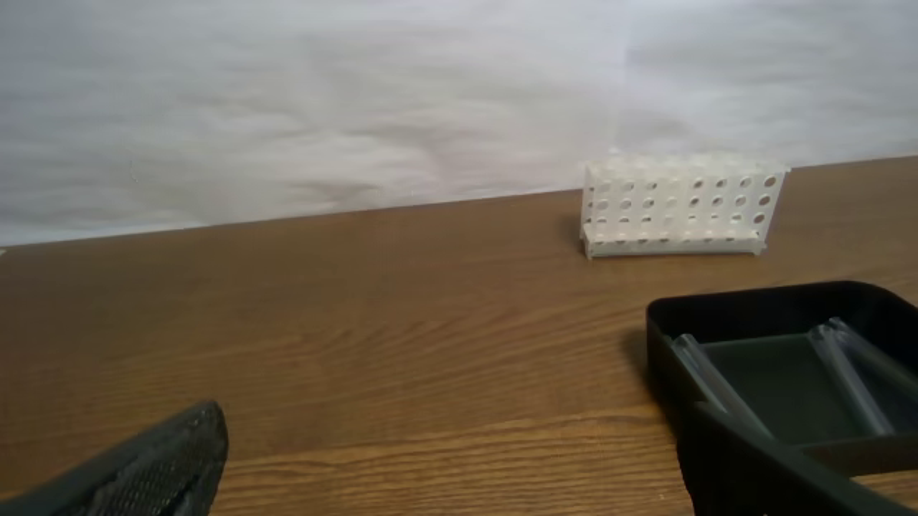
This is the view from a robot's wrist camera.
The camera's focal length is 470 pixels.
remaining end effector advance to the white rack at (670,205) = 15.1 inches
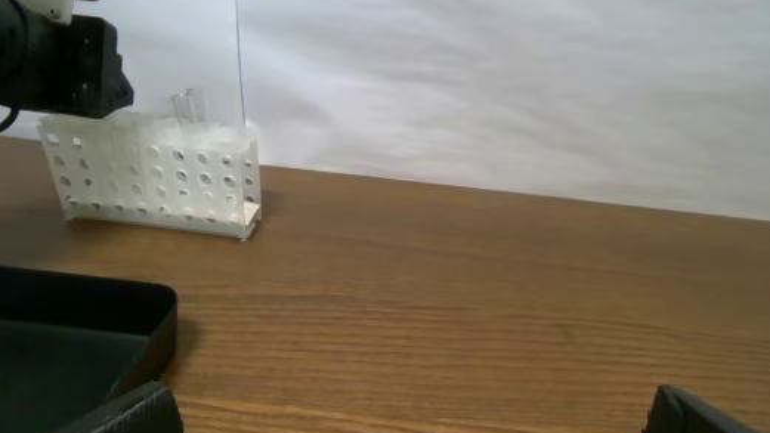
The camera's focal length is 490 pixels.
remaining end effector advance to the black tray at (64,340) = 7.5 inches
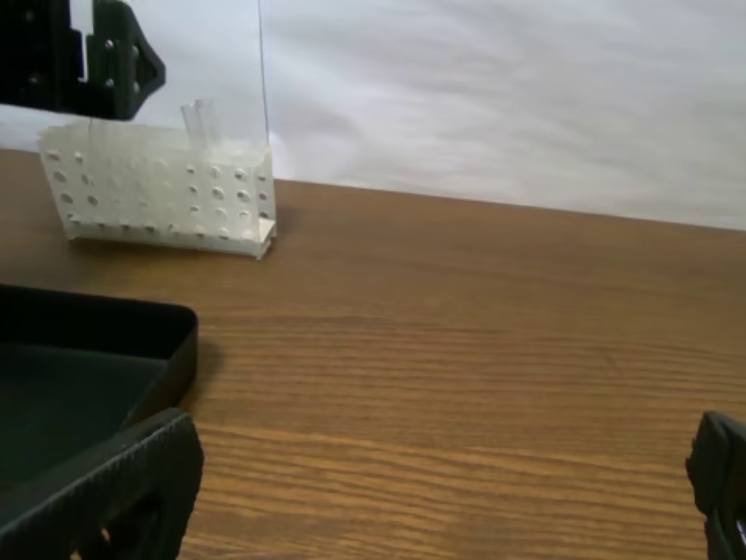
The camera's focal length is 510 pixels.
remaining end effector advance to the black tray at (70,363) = 7.5 inches
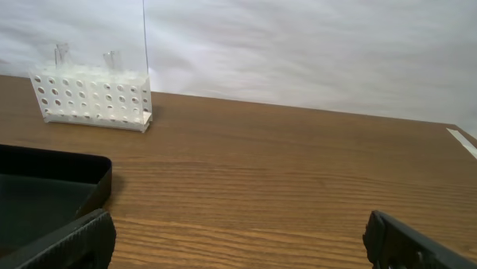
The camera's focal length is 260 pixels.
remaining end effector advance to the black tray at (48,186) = 7.4 inches
